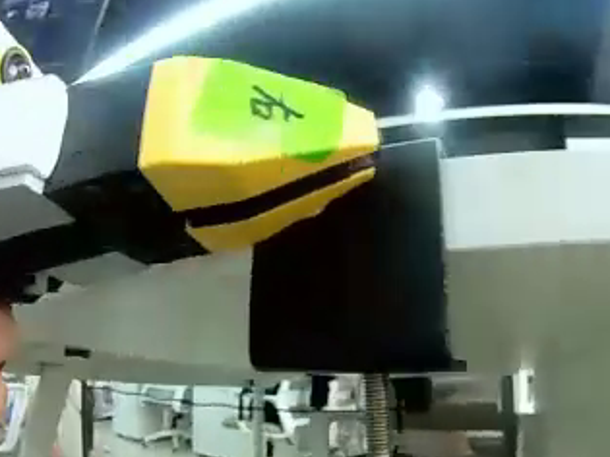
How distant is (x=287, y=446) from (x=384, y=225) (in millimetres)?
2602

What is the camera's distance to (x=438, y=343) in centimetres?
8.0

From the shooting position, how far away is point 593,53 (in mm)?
2228

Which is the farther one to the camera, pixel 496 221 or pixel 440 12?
pixel 440 12

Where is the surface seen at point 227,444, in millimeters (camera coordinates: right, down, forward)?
(-552, 1333, 2329)

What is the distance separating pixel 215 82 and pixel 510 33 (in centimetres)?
295.3

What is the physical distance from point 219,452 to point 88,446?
39.24 inches

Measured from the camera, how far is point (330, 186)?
3.74 inches

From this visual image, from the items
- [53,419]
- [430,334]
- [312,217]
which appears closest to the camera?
[430,334]

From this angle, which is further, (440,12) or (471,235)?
(440,12)

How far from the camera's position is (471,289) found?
0.10 meters

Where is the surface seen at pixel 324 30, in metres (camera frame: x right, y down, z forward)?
(0.066, -1.364, 2.574)

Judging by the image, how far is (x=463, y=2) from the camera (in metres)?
2.21

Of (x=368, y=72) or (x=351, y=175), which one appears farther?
(x=368, y=72)

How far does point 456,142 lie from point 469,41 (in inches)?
41.80

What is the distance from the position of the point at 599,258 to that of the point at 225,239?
92mm

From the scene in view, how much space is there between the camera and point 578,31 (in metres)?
2.12

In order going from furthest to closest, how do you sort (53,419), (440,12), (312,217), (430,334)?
(440,12) → (53,419) → (312,217) → (430,334)

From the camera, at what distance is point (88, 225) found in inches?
3.28

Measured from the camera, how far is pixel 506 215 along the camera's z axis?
0.09 m

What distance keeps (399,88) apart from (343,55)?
529 mm

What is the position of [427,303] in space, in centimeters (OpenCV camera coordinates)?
(2.6, 1.6, 8.3)

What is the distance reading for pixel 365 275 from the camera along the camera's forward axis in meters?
0.09
